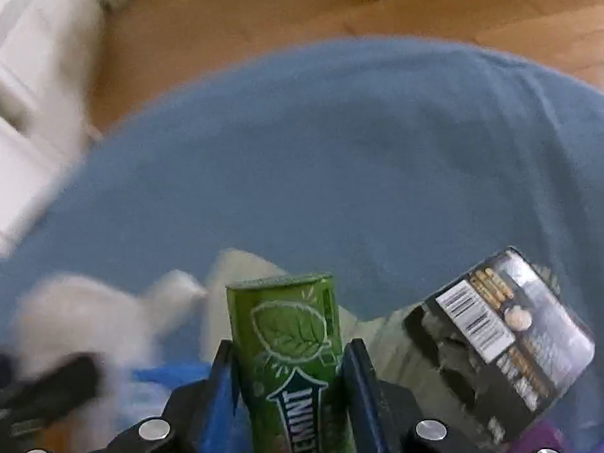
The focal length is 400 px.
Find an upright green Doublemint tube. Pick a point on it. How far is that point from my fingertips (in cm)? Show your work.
Where the fingertips would meet: at (289, 370), depth: about 12.9 cm
Upright green Doublemint tube: at (297, 398), depth: about 10.4 cm
Ahead = object depth - fingertip depth = 10.4 - 12.9 = -2.5 cm
Right of the fingertips: about 0.2 cm
Down from the fingertips: about 0.1 cm
Distance = sqrt(ahead^2 + right^2 + down^2) = sqrt((-2.5)^2 + 0.2^2 + 0.1^2) = 2.5 cm
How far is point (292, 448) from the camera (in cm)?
10.6
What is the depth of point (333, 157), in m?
0.213
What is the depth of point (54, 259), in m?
0.257
